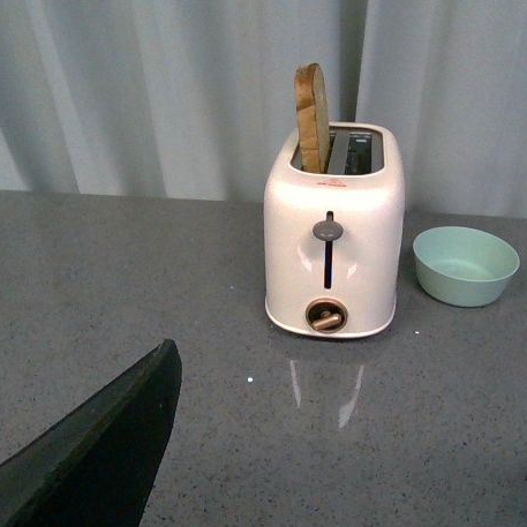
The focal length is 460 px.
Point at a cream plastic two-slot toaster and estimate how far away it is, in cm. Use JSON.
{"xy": [333, 221], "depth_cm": 36.8}
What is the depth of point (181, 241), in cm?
63.1
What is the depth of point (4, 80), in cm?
66.8
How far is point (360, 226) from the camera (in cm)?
38.0
